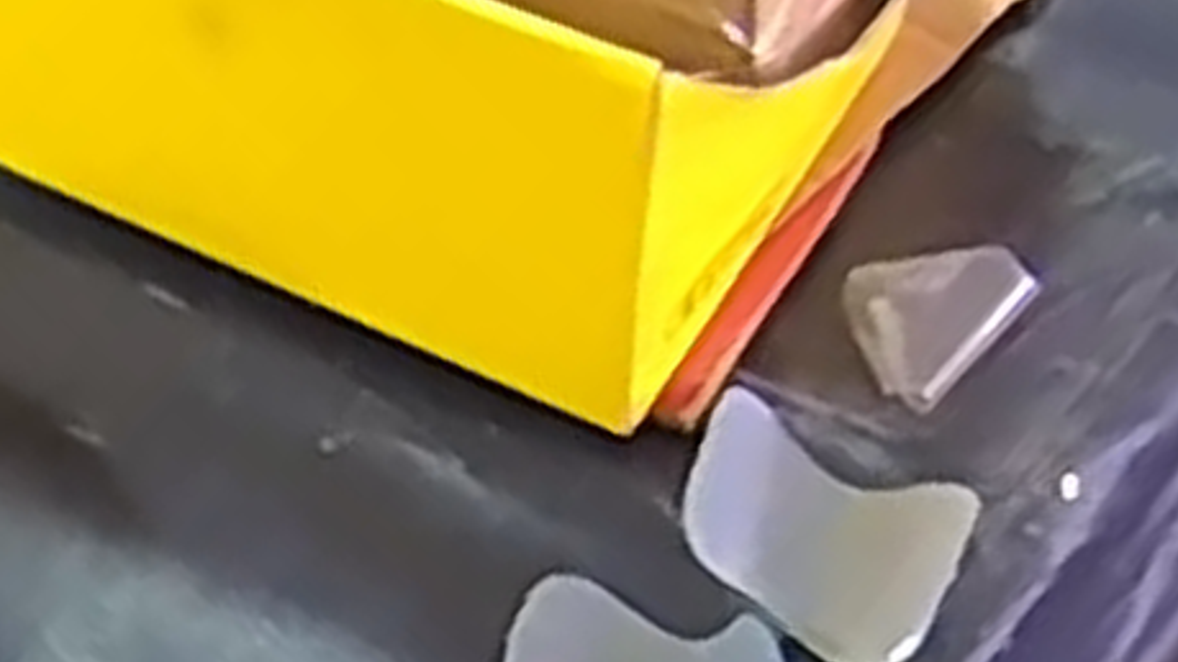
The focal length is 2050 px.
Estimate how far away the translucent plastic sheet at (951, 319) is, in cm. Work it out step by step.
Edges: (877, 388), (1012, 252)
True size ≈ 5.0 cm
Apparent size = √((1012 - 877)² + (388 - 252)²) = 192 px
Distance from the camera = focal length · true size / apparent size = 2050 · 5.0 / 192 = 53.4 cm
